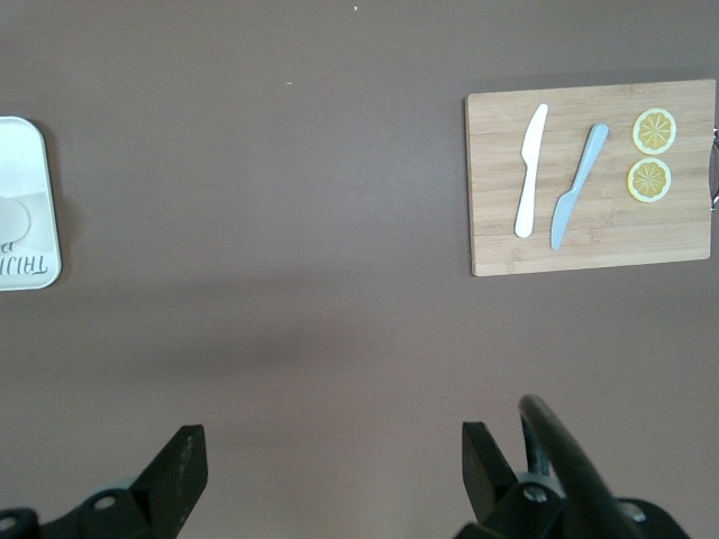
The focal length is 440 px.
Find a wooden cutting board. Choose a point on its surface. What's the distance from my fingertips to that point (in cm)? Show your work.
Where the fingertips would meet: at (333, 429), depth: about 16.4 cm
Wooden cutting board: at (612, 229), depth: about 58.2 cm
Ahead = object depth - fingertip depth = 58.2 - 16.4 = 41.8 cm
Right of the fingertips: about 34.9 cm
Down from the fingertips: about -11.6 cm
Total distance = sqrt(ahead^2 + right^2 + down^2) = sqrt(41.8^2 + 34.9^2 + (-11.6)^2) = 55.7 cm
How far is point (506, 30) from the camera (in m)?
0.560
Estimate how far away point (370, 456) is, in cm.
62.3
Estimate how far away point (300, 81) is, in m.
0.560
